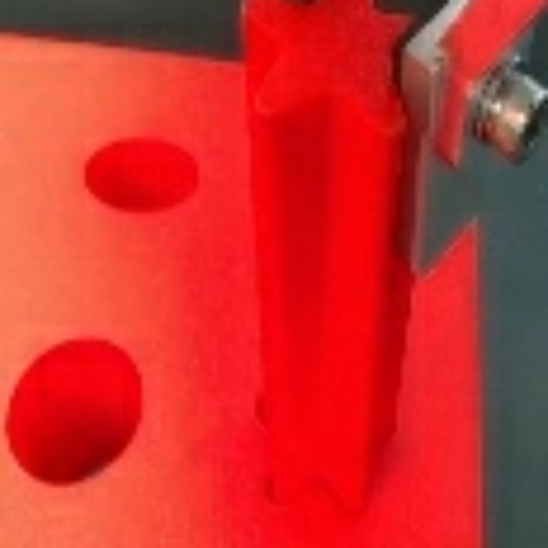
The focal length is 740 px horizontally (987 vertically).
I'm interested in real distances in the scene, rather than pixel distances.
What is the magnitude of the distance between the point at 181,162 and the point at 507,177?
148 mm

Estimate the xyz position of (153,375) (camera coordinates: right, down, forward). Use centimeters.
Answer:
(-3.3, 2.1, 20.7)

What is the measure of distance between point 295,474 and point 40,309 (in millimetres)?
87

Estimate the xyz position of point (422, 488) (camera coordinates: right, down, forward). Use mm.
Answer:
(39, 42, 187)

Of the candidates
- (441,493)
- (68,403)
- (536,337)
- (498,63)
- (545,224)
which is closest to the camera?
(498,63)

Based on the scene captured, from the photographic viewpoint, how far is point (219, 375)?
0.677 feet

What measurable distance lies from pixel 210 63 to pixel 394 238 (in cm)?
16.1

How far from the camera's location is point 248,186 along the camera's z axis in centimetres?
24.4

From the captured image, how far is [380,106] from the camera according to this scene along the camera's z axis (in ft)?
0.388

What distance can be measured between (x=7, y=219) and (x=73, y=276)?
1.15 inches

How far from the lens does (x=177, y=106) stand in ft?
0.870

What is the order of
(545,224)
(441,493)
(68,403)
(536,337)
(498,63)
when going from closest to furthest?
(498,63)
(441,493)
(68,403)
(536,337)
(545,224)

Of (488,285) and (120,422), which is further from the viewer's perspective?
(488,285)

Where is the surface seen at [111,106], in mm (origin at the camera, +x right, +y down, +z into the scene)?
(-56, -44, 265)

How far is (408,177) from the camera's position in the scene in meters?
0.124

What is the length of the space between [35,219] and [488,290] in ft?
0.549

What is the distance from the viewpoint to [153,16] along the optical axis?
1.165 feet

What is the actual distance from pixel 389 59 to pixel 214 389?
0.335ft

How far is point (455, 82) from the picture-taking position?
112 millimetres

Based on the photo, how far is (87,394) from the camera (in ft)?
0.724

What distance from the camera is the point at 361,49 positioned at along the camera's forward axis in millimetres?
125

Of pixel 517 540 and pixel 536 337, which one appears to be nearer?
pixel 517 540
